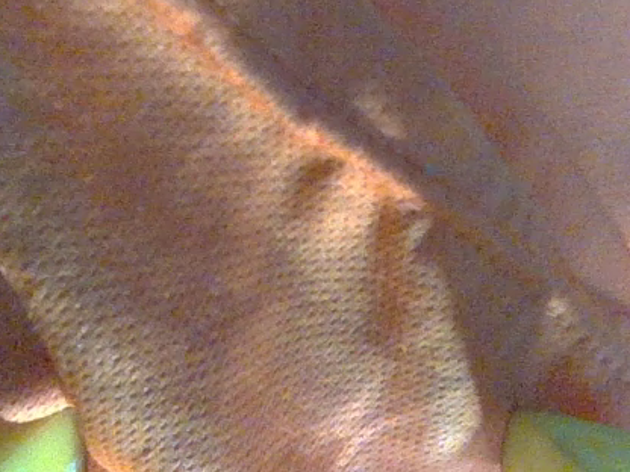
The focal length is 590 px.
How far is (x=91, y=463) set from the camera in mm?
95

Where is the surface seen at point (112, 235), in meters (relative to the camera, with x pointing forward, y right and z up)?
(0.080, -0.028, 0.000)

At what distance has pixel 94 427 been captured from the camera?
8.3 cm

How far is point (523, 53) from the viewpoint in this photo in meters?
0.10

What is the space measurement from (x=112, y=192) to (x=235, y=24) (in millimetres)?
29

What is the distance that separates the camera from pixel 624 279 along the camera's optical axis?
10.8 cm

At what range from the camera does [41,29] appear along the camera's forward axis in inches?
2.93

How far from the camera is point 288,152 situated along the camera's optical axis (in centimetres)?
8.6

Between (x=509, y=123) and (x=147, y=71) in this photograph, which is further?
(x=509, y=123)

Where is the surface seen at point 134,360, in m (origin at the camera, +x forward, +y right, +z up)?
(0.082, -0.026, -0.018)

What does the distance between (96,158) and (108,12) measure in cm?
1.9

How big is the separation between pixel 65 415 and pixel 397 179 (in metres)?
0.06

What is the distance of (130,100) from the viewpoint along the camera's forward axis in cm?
7.9

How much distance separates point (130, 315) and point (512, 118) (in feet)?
0.22

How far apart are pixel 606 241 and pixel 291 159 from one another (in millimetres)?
61

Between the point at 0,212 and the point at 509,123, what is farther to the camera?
the point at 509,123

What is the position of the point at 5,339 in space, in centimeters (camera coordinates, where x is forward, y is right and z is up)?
(8.5, -4.6, -1.5)

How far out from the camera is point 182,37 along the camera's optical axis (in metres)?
0.08

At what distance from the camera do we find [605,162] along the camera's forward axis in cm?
10.7

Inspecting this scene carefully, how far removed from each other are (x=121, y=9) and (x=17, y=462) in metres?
0.06
